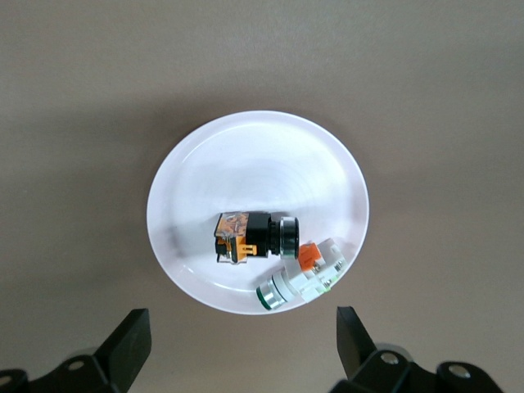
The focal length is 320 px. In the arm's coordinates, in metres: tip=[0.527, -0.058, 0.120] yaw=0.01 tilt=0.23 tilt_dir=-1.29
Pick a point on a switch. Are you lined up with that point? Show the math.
Switch: at (250, 237)
Going straight down, the gripper lands at: (241, 237)
Error right in the image ≈ 0.007 m
Error up in the image ≈ 0.000 m
Image right, in the arm's axes = (cos(yaw), sin(yaw)) = (cos(0.01), sin(0.01)) = (1.000, 0.010)
Image up, in the arm's axes = (-sin(yaw), cos(yaw)) = (-0.010, 1.000)
Move = error right · image right + error up · image up = 0.007 · (1.000, 0.010) + 0.000 · (-0.010, 1.000) = (0.007, 0.000) m
New position = tip + move = (0.527, -0.058) + (0.007, 0.000) = (0.534, -0.058) m
Distance to move = √(0.007² + 0.000²) = 0.007 m
Lined up (within 0.02 m)? 0.007 < 0.02, so yes
